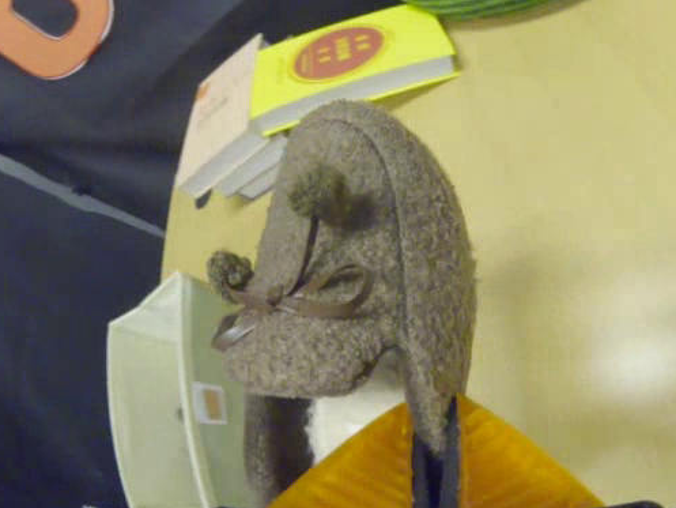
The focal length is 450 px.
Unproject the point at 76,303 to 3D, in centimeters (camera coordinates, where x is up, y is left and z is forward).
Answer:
(-14.3, 66.1, 97.2)

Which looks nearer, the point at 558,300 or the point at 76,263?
the point at 558,300

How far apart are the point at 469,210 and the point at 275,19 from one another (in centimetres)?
54.8

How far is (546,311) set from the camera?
1.064 ft

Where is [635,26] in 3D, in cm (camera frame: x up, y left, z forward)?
(28.2, -30.3, 33.7)

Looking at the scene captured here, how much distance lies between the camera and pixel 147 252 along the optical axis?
1.17 m

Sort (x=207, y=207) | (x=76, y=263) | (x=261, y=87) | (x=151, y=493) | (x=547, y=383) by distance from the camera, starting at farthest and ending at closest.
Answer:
(x=76, y=263) > (x=207, y=207) > (x=261, y=87) > (x=151, y=493) > (x=547, y=383)

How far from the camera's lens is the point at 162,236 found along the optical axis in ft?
4.02

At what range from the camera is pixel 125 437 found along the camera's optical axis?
0.41 meters

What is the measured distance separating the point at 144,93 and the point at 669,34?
2.909ft

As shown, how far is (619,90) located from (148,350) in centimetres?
60.9

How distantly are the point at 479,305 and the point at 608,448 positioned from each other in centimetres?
17.7

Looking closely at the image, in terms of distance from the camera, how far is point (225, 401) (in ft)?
1.17

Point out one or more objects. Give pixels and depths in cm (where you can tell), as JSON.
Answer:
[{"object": "white storage box", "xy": [166, 409], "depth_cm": 48.2}, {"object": "brown woolly shoe", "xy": [363, 273]}, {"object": "yellow book", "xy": [350, 61], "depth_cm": 52.9}]

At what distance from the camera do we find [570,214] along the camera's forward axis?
0.34m

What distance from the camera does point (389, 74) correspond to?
0.50 m

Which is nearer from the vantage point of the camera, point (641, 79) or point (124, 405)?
point (641, 79)

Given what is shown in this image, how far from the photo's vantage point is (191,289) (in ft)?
1.32
